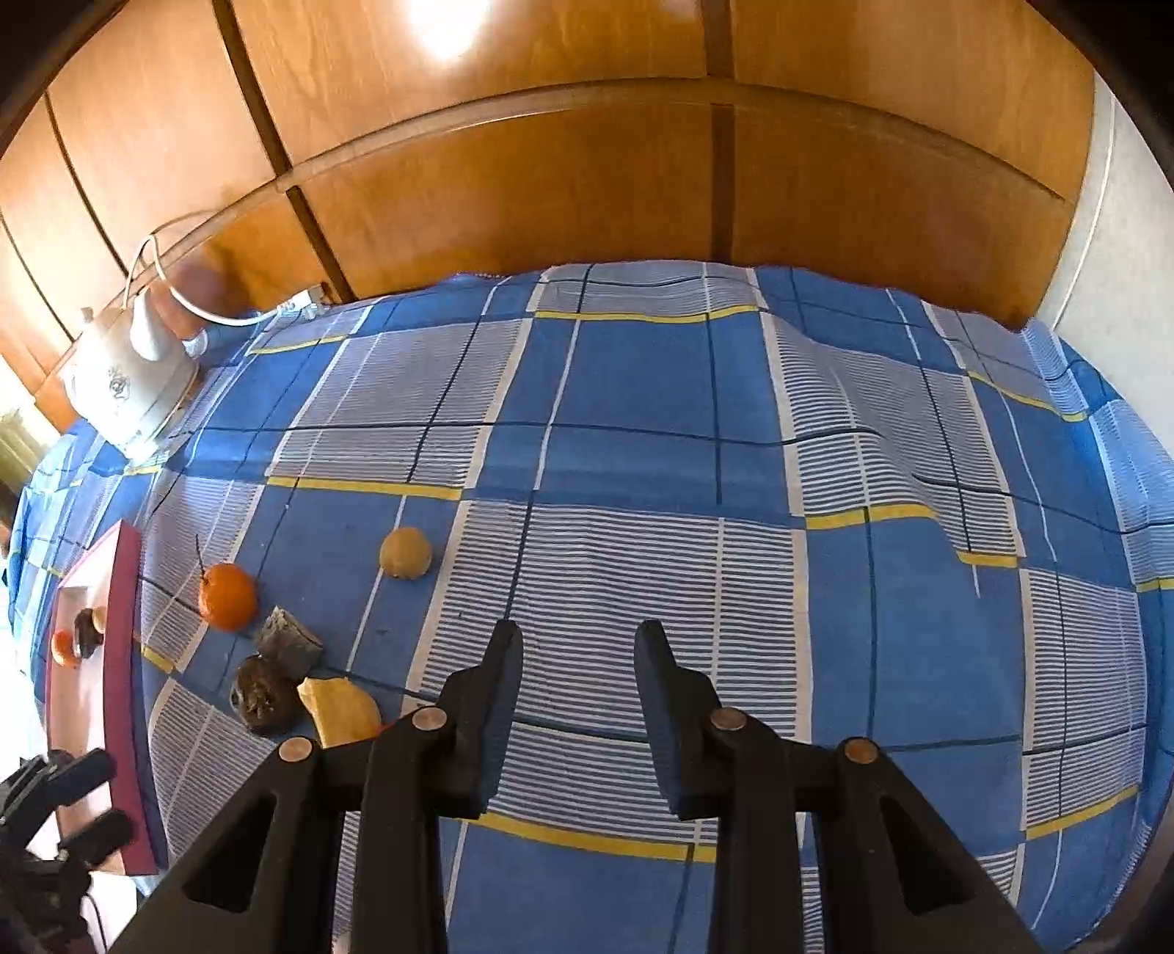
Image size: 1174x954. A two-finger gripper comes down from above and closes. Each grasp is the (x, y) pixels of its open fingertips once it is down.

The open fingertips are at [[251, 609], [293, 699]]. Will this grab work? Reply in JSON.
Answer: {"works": false, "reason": "finger_hits_object"}

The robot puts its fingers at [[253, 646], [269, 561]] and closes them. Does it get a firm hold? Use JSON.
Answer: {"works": false, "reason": "slips"}

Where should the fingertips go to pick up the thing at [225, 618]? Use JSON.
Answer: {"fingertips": [[237, 652], [239, 558]]}

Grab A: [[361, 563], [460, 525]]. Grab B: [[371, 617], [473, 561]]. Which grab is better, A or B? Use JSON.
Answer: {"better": "A", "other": "slips"}

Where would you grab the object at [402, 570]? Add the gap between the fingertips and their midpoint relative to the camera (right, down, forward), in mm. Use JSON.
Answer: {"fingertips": [[411, 614], [414, 510]], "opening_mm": 59, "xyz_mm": [-84, 24, 217]}

